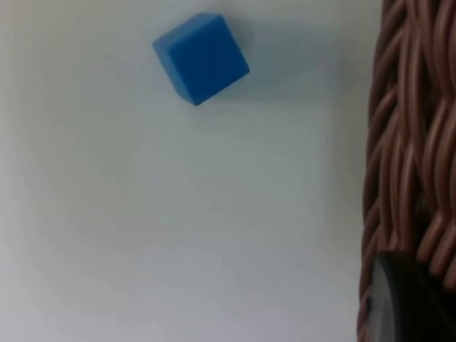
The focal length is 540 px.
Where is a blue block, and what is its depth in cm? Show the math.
Location: (200, 59)
Opposite edges: (181, 24), (221, 90)
Size in pixels = sqrt((221 - 181)**2 + (90 - 24)**2) = 77 px
Actual size ~ 3.6 cm
Distance from the camera = focal length * actual size / size in pixels = 540 * 3.6 / 77 = 25.2 cm
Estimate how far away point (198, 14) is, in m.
0.260
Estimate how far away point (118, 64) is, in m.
0.252
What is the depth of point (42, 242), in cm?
25.8
